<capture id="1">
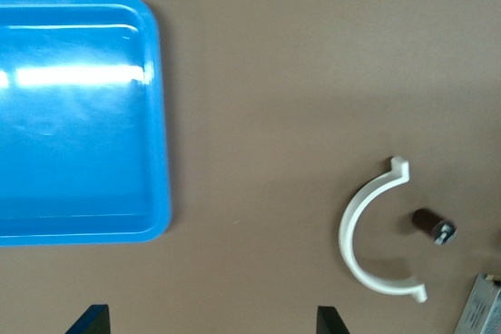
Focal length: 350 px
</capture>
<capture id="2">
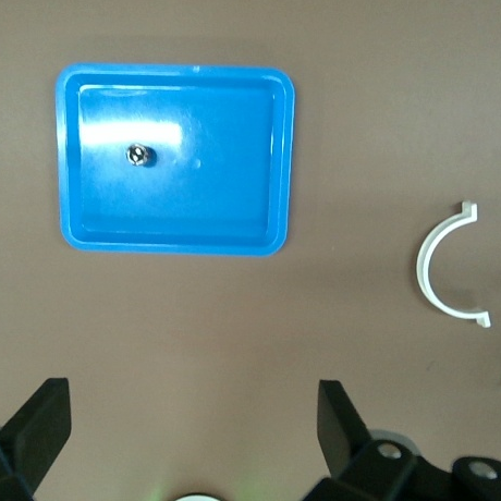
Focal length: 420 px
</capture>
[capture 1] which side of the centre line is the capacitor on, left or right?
right
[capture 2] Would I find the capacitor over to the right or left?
left
